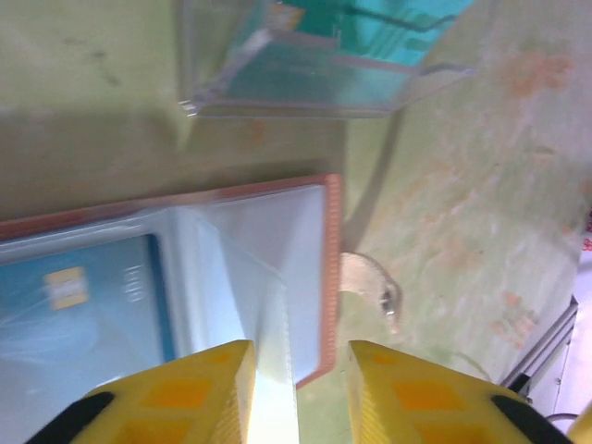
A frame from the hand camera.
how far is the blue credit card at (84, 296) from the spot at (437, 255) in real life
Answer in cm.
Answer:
about 22.0cm
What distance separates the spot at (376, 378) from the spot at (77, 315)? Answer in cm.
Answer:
about 8.3cm
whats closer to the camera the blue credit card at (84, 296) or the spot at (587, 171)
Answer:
the blue credit card at (84, 296)
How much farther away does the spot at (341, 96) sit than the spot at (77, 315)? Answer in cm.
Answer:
about 5.2cm
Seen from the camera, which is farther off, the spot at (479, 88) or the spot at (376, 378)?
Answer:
the spot at (479, 88)
